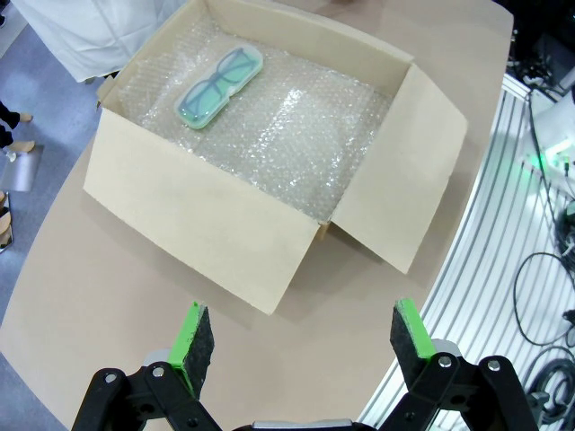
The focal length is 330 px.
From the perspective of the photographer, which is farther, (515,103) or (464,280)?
(515,103)

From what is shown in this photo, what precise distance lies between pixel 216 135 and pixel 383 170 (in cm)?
25.1

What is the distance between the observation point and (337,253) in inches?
16.95

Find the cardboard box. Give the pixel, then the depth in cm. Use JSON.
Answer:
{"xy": [207, 228], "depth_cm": 37.5}

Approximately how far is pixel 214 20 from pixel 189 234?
0.379 meters

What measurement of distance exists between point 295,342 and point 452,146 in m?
0.334

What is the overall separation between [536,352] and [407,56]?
2.076 feet

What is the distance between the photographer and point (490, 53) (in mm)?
501

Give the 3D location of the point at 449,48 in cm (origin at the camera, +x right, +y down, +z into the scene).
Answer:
(30.7, -32.6, 50.3)

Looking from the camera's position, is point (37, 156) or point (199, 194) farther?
point (37, 156)

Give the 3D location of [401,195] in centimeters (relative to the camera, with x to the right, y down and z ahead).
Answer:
(13.1, -2.9, 35.8)

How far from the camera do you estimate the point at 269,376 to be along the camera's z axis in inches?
15.66

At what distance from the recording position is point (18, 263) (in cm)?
143.6

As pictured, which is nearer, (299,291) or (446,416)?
(299,291)

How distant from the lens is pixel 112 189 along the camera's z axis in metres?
0.409

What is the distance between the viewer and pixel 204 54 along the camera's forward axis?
0.499 m

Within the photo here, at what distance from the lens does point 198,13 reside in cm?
45.4

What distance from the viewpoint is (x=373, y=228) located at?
34.4 cm
